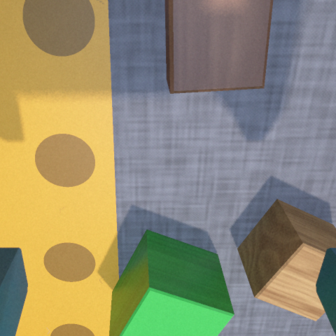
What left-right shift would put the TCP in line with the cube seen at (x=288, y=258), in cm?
Right 4.7 cm
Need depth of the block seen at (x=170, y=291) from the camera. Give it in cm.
14.7 cm
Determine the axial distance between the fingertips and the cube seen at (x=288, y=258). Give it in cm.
2.7 cm
